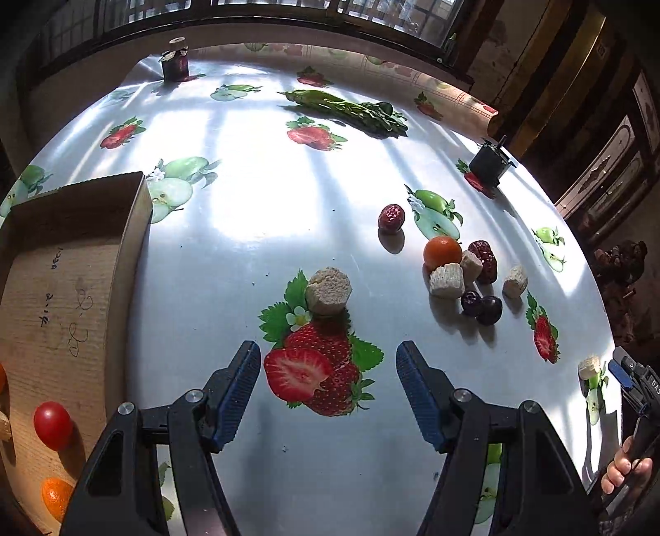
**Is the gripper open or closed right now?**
It is open.

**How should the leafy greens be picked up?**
Grip them gently around the stem end so the leaves aren't crushed.

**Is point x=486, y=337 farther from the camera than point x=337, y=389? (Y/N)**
Y

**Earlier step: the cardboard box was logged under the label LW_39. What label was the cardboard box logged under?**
LW_39

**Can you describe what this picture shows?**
A two-jawed gripper reaches over a sunlit table with a fruit-patterned cover, where small red, orange, dark and pale pieces, a bunch of leafy greens and a cardboard box are laid out, while a hand holds another tool at the right edge.

